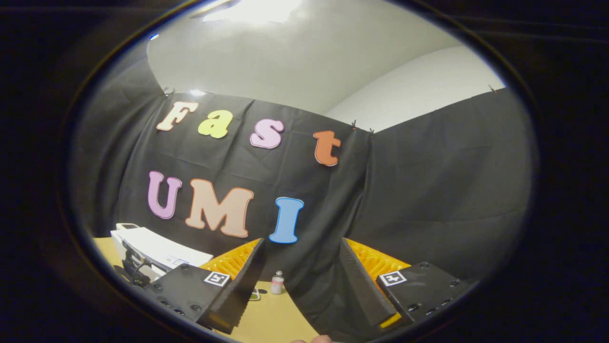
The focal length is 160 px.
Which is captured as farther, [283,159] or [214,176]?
[283,159]

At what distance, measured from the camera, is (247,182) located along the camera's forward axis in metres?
0.83

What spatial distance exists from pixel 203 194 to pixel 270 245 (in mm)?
512

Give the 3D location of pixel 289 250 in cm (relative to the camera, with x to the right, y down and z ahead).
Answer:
(-9.6, 51.8, 81.8)

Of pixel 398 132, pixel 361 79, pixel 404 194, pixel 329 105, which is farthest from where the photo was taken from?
pixel 329 105

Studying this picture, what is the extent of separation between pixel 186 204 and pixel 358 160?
1.17 m

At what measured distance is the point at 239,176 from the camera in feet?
2.70

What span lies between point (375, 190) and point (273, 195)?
24.91 inches

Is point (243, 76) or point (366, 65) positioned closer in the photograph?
point (366, 65)

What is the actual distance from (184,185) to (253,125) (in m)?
0.62

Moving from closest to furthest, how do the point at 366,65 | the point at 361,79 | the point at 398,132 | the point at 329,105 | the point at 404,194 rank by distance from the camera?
the point at 404,194, the point at 398,132, the point at 366,65, the point at 361,79, the point at 329,105

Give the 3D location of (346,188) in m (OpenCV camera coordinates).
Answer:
(0.261, 0.102, 0.957)

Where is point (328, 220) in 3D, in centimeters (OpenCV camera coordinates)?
(14.0, 31.2, 88.5)

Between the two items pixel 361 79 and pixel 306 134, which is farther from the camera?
pixel 361 79

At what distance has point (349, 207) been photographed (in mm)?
959

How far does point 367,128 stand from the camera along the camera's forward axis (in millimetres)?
1256

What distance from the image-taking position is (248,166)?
85.4cm

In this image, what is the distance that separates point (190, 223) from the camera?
65.3 centimetres

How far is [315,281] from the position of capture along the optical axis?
0.83 m

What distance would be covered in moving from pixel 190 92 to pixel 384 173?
162.9cm

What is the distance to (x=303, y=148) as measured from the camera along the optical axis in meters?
0.98

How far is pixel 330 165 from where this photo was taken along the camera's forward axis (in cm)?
99.4

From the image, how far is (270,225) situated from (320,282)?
0.62 metres
